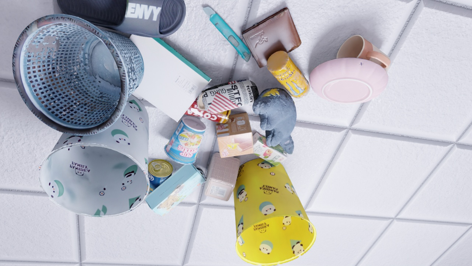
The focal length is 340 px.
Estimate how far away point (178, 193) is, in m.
0.987
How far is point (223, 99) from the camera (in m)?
0.829
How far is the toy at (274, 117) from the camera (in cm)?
89.7
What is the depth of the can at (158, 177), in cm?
104.1
